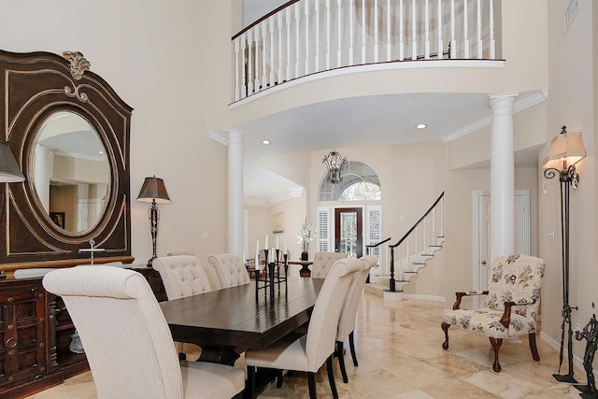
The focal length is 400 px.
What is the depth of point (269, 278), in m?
3.129
